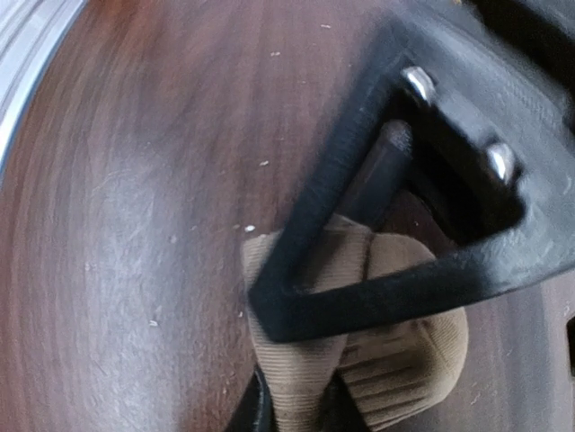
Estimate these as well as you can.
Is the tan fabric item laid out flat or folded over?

Folded over

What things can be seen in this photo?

A tan sock, a black gripper with metal screws, a dark brown wood-look surface and a pale curved edge in the corner.

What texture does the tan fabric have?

It has a ribbed texture with fine raised lines.

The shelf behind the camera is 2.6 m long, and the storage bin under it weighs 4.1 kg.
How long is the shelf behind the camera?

2.6 m

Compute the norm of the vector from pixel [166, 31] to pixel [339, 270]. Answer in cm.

15.7 cm

